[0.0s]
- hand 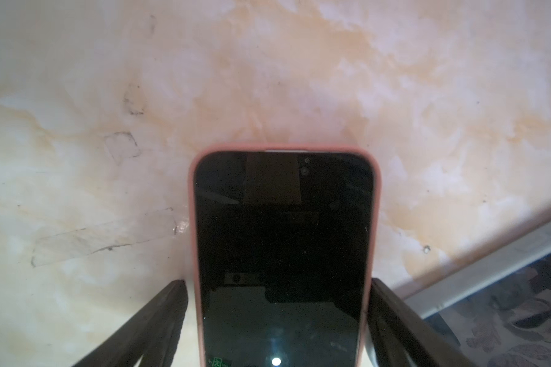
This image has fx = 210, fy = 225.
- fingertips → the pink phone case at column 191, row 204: 5.3 centimetres
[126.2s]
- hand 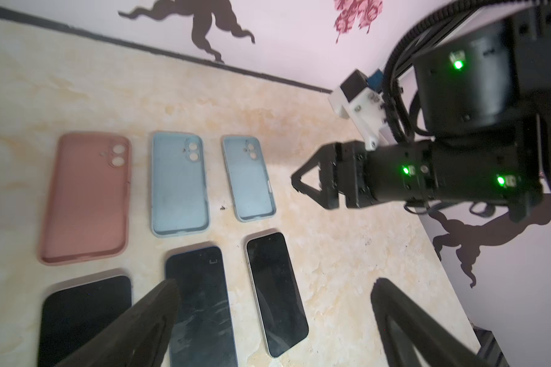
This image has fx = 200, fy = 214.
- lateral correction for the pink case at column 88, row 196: Left
